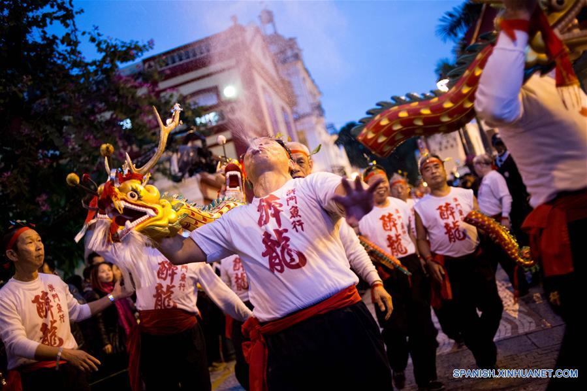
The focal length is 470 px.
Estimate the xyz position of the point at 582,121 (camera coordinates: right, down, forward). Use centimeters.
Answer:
(130, -33, 211)

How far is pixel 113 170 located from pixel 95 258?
203 inches

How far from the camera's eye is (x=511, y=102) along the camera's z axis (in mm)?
1925

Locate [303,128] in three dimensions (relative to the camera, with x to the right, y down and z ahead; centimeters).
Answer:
(82, -563, 3934)

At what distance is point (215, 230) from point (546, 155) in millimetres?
1754

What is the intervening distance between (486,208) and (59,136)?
6.98 m

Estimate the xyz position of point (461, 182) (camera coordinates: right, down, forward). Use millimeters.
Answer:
(3634, -276, 10133)

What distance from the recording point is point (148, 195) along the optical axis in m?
2.68

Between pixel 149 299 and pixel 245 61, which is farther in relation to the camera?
pixel 245 61

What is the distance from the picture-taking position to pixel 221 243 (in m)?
2.71

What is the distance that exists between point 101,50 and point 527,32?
814 centimetres

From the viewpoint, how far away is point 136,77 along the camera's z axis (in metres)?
10.1

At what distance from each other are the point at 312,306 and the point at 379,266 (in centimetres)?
269

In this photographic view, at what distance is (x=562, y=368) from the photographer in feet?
6.46

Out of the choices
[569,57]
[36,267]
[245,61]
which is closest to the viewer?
[569,57]

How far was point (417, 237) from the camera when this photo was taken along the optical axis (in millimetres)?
5309

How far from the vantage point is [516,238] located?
754 centimetres

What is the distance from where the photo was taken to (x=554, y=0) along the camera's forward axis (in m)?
2.00

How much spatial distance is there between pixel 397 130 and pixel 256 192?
0.89 meters

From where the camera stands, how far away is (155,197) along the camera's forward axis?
269 cm

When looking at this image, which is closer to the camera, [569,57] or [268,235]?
[569,57]

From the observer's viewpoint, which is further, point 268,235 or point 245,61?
point 245,61

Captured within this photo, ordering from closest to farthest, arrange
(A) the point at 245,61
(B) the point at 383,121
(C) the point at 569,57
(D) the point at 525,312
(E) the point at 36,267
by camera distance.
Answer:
(C) the point at 569,57 → (B) the point at 383,121 → (E) the point at 36,267 → (D) the point at 525,312 → (A) the point at 245,61
